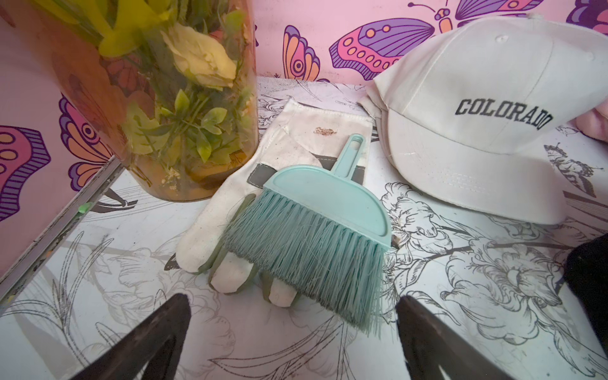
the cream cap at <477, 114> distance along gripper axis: 0.151 m
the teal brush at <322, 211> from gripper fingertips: 0.104 m
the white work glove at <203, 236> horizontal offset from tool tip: Left: 0.075 m
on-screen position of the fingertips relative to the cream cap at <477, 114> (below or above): Below
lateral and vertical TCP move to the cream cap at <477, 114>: Right: 0.178 m, then up: 0.053 m
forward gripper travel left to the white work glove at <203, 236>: 0.079 m
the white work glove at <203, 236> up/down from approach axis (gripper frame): Down: 0.028 m
